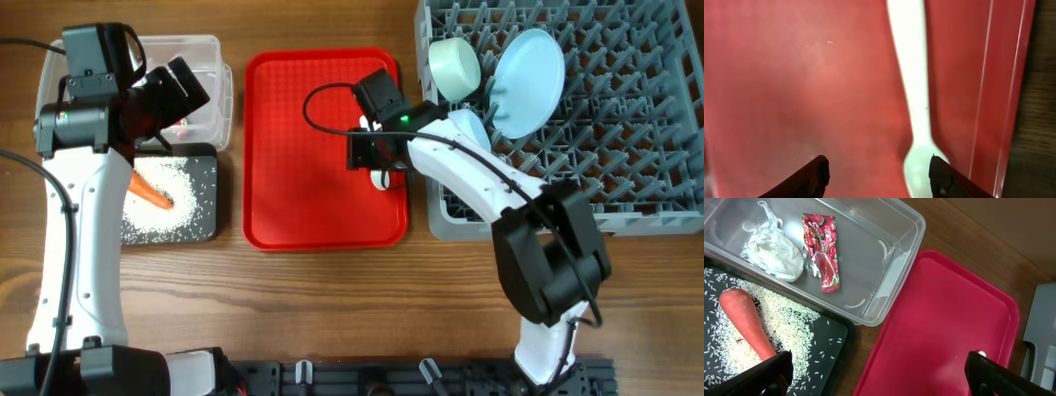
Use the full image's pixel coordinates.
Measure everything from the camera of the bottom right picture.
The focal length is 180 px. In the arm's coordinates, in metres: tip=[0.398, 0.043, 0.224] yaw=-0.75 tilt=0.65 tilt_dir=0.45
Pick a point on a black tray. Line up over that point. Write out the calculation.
Black tray: pixel (828, 337)
Spot straight below the gripper: (845, 334)
Gap right in the image ≈ -0.029 m
Gap up in the image ≈ -0.007 m
Image right, in the arm's axes = (cos(yaw), sin(yaw)) = (cos(-0.75), sin(-0.75)) = (0.732, -0.682)
Image up, in the arm's axes = (-sin(yaw), cos(yaw)) = (0.682, 0.732)
Move = gap right × image right + gap up × image up = -0.029 × (0.732, -0.682) + (-0.007) × (0.682, 0.732) = (-0.026, 0.015) m
Target = tip + move = (0.398, 0.043) + (-0.026, 0.015) = (0.372, 0.058) m
Length of the move = √((-0.026)² + 0.015²) = 0.030 m
Lined up before the move (within 0.02 m)? 0.030 ≥ 0.02, so no
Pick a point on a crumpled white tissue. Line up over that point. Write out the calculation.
Crumpled white tissue: pixel (773, 250)
Spot straight below the gripper: (845, 334)
Gap right in the image ≈ -0.112 m
Gap up in the image ≈ 0.124 m
Image right, in the arm's axes = (cos(yaw), sin(yaw)) = (cos(-0.75), sin(-0.75)) = (0.732, -0.682)
Image up, in the arm's axes = (-sin(yaw), cos(yaw)) = (0.682, 0.732)
Move = gap right × image right + gap up × image up = -0.112 × (0.732, -0.682) + 0.124 × (0.682, 0.732) = (0.003, 0.167) m
Target = tip + move = (0.398, 0.043) + (0.003, 0.167) = (0.401, 0.210) m
Length of the move = √(0.003² + 0.167²) = 0.167 m
Lined up before the move (within 0.02 m)? 0.167 ≥ 0.02, so no
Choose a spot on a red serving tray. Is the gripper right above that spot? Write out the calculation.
Red serving tray: pixel (940, 318)
Spot straight below the gripper: (845, 334)
Gap right in the image ≈ 0.196 m
Gap up in the image ≈ 0.028 m
Image right, in the arm's axes = (cos(yaw), sin(yaw)) = (cos(-0.75), sin(-0.75)) = (0.732, -0.682)
Image up, in the arm's axes = (-sin(yaw), cos(yaw)) = (0.682, 0.732)
Move = gap right × image right + gap up × image up = 0.196 × (0.732, -0.682) + 0.028 × (0.682, 0.732) = (0.163, -0.113) m
Target = tip + move = (0.398, 0.043) + (0.163, -0.113) = (0.561, -0.070) m
Length of the move = √(0.163² + (-0.113)²) = 0.198 m
Lined up (within 0.02 m)? 0.198 ≥ 0.02, so no
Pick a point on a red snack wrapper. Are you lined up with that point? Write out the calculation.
Red snack wrapper: pixel (822, 250)
Spot straight below the gripper: (845, 334)
Gap right in the image ≈ -0.044 m
Gap up in the image ≈ 0.142 m
Image right, in the arm's axes = (cos(yaw), sin(yaw)) = (cos(-0.75), sin(-0.75)) = (0.732, -0.682)
Image up, in the arm's axes = (-sin(yaw), cos(yaw)) = (0.682, 0.732)
Move = gap right × image right + gap up × image up = -0.044 × (0.732, -0.682) + 0.142 × (0.682, 0.732) = (0.065, 0.134) m
Target = tip + move = (0.398, 0.043) + (0.065, 0.134) = (0.463, 0.177) m
Length of the move = √(0.065² + 0.134²) = 0.149 m
Lined up (within 0.02 m)? 0.149 ≥ 0.02, so no
